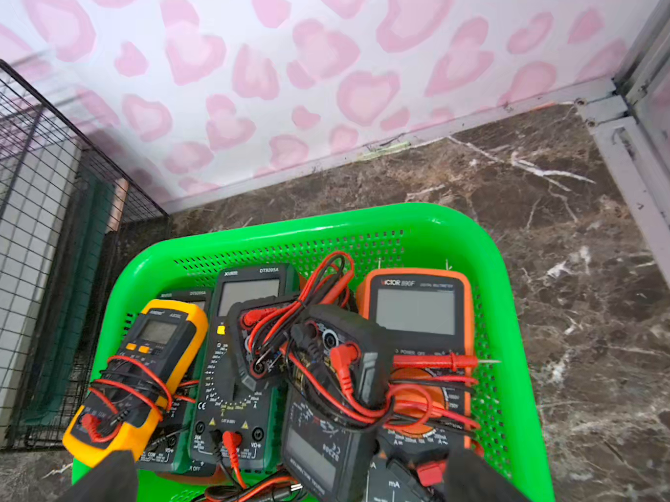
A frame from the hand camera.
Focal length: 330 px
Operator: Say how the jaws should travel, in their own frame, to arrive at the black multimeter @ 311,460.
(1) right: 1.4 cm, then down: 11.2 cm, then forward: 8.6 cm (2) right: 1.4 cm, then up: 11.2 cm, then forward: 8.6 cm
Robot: (1)
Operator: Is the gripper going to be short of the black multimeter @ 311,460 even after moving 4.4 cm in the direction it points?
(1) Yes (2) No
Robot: (1)
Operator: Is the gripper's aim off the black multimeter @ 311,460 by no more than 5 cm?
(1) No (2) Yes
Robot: (1)
